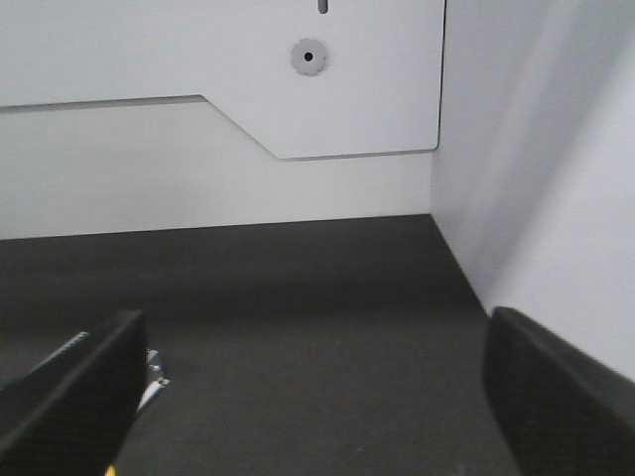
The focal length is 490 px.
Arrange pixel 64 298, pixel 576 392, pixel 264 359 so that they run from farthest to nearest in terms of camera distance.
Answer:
pixel 64 298
pixel 264 359
pixel 576 392

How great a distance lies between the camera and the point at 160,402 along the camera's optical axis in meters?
0.51

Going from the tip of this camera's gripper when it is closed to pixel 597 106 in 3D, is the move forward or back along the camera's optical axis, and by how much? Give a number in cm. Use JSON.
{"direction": "forward", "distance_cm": 23.4}

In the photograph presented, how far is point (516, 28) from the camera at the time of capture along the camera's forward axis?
48.1 cm

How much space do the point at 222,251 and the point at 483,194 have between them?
41.8 cm

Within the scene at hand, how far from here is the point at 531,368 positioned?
9.9 centimetres

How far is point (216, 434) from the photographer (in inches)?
18.41

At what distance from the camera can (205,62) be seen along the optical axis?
28.98 inches

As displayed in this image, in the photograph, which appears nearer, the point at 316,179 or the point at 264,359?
the point at 264,359

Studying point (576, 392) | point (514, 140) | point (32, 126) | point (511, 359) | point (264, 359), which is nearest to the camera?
point (576, 392)

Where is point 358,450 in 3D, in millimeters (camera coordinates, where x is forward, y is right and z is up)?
(440, 38, -203)

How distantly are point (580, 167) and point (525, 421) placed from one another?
33.3cm

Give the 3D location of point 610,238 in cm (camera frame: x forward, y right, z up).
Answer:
(34.8, 20.8, -1.1)

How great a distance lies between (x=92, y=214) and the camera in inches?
34.62

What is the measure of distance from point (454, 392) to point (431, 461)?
0.288 ft

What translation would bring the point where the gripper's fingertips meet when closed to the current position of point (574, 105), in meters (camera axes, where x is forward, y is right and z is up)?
(0.264, 0.201, 0.122)

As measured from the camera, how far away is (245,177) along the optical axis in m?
0.84

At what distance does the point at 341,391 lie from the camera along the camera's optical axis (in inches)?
19.90

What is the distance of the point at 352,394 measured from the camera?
0.50 m

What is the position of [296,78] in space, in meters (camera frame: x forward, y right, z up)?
(0.747, -0.029, 0.220)

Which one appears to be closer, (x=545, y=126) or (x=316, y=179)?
(x=545, y=126)

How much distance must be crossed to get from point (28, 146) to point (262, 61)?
41.5 centimetres

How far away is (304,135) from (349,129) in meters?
0.07

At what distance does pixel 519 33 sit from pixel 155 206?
0.64 meters

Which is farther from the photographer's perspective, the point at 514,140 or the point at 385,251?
the point at 385,251

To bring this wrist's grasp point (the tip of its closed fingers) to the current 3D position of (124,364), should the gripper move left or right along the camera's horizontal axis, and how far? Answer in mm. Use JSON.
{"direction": "left", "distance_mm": 41}

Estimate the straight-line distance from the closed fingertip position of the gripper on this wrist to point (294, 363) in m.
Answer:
0.45
